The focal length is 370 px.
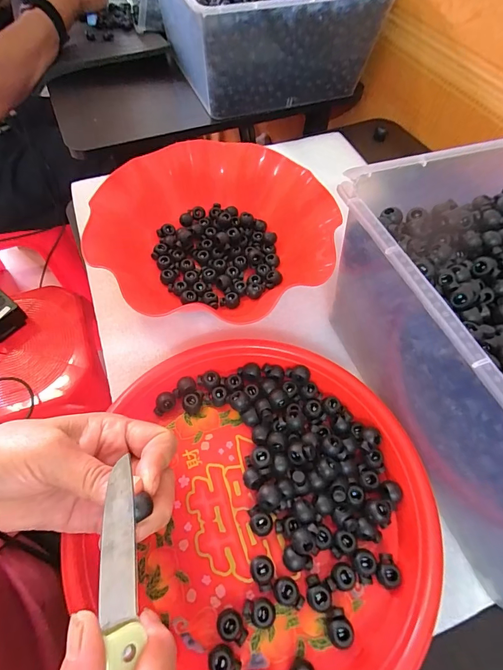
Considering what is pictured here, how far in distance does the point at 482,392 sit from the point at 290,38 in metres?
0.52

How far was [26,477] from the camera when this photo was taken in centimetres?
19.7

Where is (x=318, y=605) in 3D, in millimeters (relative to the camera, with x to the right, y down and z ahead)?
(40, 166, 240)

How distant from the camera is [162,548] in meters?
0.26

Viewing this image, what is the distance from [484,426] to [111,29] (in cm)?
84.1

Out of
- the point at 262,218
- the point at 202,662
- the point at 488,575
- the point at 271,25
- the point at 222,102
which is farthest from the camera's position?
the point at 222,102

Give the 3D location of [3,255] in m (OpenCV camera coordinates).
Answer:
(-0.878, -0.284, 1.255)

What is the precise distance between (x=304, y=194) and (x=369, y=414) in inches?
8.77

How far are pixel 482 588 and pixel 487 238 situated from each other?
9.72 inches

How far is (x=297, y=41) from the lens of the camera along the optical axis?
1.630 feet

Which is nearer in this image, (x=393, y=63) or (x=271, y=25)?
(x=271, y=25)

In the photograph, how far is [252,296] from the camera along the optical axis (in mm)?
358

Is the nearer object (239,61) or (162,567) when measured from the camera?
(162,567)

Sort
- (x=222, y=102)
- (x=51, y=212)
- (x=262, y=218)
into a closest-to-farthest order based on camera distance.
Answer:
(x=262, y=218) < (x=222, y=102) < (x=51, y=212)

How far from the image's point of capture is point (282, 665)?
0.23 m

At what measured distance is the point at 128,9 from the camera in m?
0.67

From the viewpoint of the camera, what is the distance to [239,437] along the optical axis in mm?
299

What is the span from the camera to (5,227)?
789 mm

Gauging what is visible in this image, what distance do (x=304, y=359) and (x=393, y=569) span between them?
154 millimetres

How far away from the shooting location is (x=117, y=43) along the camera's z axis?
2.112 ft

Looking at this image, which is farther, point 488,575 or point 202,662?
point 488,575

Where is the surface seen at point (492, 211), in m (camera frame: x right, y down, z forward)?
(0.190, -0.099, 0.305)

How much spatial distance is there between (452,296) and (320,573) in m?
0.20
